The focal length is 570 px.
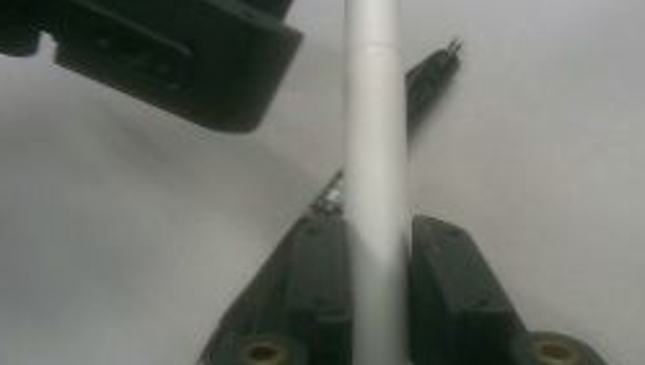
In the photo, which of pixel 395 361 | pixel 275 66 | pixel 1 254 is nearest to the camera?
pixel 395 361

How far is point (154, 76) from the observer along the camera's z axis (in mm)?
103

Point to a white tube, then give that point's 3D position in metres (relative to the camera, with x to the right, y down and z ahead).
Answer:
[376,135], at (0.009, -0.007, 0.094)

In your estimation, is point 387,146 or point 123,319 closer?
point 387,146

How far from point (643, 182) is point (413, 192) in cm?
6.8

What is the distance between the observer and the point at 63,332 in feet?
0.516

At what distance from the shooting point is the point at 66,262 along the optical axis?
17.4 centimetres

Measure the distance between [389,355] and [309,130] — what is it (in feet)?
0.407

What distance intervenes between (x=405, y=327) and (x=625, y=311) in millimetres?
84

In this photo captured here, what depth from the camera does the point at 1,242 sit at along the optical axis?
0.183 metres

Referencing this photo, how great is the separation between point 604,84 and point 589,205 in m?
0.056

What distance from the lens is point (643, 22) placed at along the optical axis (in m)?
0.215

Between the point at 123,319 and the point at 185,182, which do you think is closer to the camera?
the point at 123,319

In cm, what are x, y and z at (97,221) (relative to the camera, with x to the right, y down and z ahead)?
(-7.3, 1.3, 18.3)

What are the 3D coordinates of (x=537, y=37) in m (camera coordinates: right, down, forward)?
(0.082, -0.055, 0.217)

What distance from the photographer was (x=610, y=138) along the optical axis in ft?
0.589

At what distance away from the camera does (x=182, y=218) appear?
180 millimetres

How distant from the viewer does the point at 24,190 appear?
0.197 m
